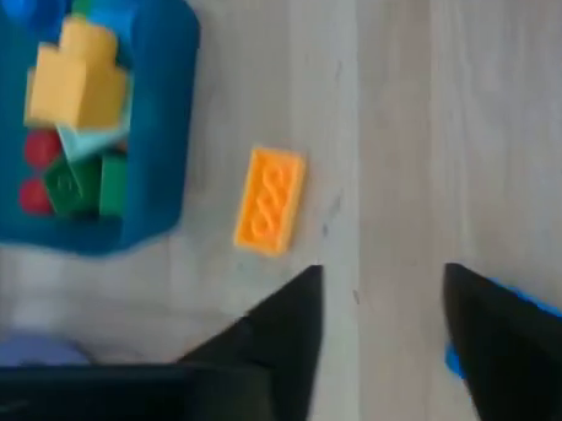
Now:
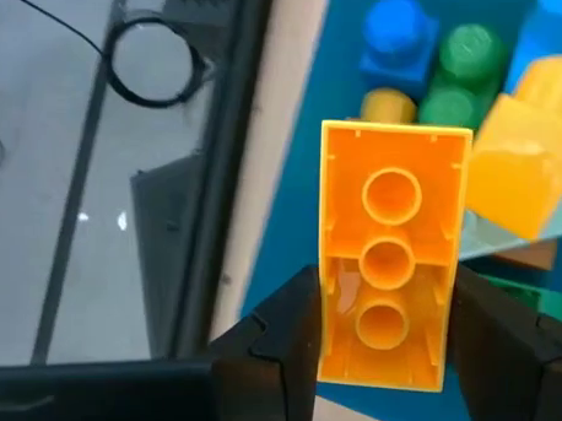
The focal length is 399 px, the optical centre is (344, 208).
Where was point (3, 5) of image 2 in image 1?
out of view
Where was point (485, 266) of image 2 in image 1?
[112, 153]
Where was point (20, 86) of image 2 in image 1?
out of view
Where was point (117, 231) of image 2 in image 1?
hidden
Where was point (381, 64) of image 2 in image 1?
[29, 26]
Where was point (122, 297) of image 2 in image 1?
hidden
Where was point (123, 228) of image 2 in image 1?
hidden
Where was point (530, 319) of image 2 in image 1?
on the gripper
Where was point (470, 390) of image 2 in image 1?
on the gripper
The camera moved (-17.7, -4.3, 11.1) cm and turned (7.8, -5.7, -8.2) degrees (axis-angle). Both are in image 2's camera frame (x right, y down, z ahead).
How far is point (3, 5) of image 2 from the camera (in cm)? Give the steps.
Match in image 1: out of view, so can't triangulate
Depth ≈ 146.2 cm
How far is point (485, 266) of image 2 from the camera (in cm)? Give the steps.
Match in image 1: (112, 153)
Lens distortion: small
Corrected for the turn = (112, 153) rotated by (-7.8, 5.7, 8.2) degrees = (171, 181)
Disparity in x = 171 − 485 = -314 px
Pixels from centre = 171 − 344 = -173 px
Depth = (focal length × move right − pixels from centre × move ahead) / disparity = (399 × (-17.7) − (-173) × 11.1) / (-314) = (-7062.3 − (-1920.3)) / (-314) = -5142 / (-314) = 16.4 cm
